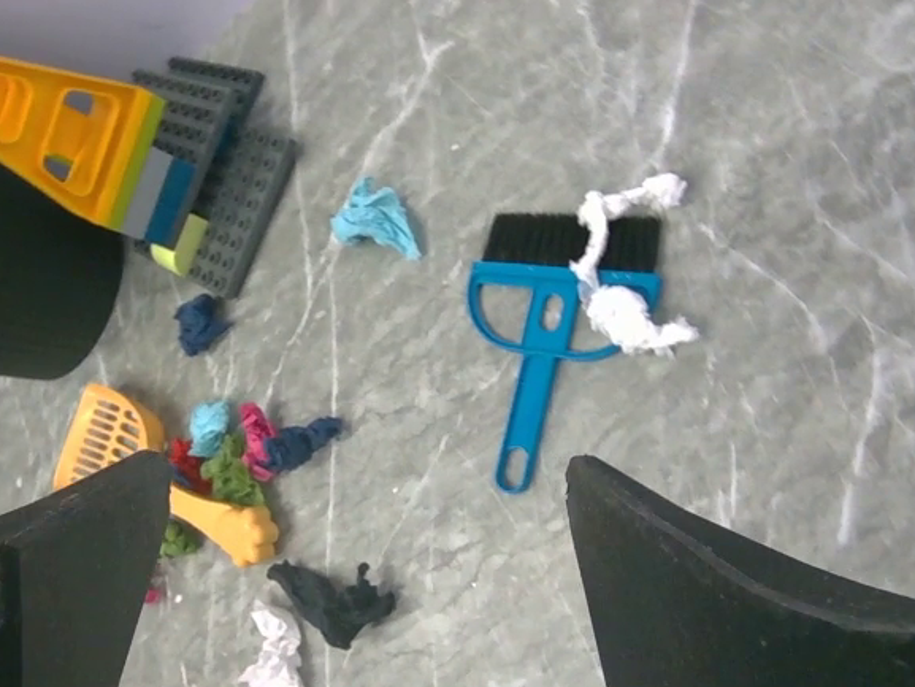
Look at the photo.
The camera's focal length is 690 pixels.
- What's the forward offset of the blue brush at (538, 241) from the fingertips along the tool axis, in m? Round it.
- Roughly 0.23 m
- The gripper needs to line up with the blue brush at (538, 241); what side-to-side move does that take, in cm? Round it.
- Right: 9 cm
